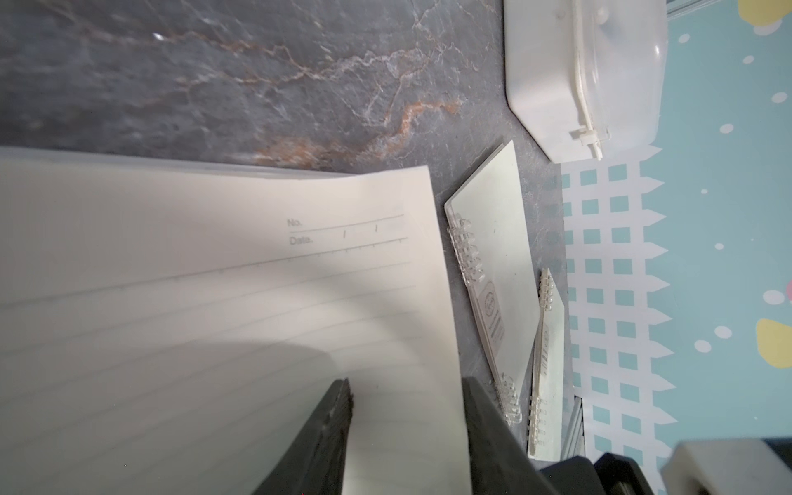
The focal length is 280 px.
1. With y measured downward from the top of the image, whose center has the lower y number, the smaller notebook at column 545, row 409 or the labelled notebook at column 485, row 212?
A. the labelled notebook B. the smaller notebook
A.
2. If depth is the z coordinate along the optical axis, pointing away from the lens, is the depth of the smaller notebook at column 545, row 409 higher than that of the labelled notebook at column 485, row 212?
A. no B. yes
B.
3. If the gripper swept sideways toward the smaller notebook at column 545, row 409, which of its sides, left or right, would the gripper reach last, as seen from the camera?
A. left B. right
B.
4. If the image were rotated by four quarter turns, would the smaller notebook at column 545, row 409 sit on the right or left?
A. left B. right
B.
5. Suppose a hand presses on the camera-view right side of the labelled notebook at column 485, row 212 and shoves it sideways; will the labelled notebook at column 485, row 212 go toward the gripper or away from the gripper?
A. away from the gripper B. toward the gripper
B.
